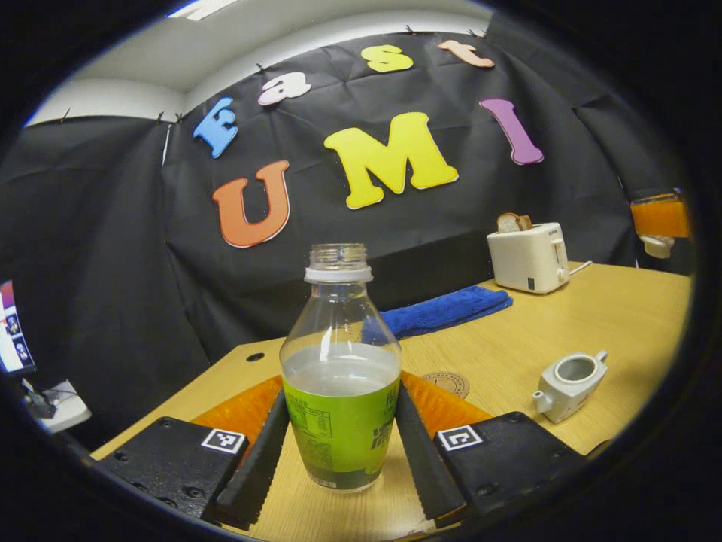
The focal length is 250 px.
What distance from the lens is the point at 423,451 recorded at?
0.06 meters

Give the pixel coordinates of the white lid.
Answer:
[655,245]

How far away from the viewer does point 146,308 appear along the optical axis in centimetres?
53.4

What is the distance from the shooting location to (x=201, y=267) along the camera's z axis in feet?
2.21

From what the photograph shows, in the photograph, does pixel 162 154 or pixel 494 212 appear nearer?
pixel 494 212

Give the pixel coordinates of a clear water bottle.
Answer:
(339, 376)

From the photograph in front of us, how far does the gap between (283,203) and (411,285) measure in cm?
44.7

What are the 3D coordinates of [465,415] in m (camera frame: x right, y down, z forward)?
(0.047, 0.070, 0.079)

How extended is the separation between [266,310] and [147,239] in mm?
541

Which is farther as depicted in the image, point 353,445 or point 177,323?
point 177,323

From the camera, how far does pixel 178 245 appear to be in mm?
671

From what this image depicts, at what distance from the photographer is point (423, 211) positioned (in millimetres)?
596

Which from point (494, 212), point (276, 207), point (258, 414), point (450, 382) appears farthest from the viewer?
point (276, 207)

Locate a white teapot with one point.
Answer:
[568, 384]

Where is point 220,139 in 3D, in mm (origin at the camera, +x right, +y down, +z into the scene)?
(-522, -584, 679)

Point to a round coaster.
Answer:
(446,384)

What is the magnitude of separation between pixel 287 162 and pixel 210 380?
0.71 metres

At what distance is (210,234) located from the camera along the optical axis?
2.217 feet

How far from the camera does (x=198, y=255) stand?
672 millimetres

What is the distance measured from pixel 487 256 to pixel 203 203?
0.93m

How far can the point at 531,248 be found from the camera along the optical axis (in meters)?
0.40
